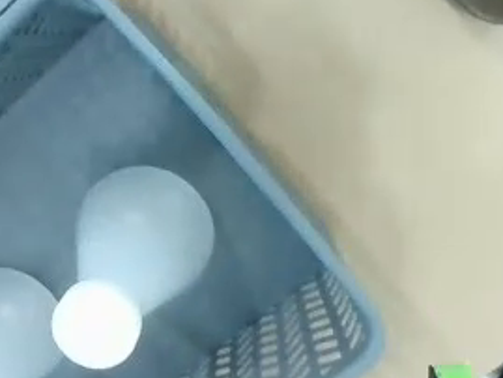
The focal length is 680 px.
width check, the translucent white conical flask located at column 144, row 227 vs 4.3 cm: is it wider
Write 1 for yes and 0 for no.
1

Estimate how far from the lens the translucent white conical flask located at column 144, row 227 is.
~35.7 cm

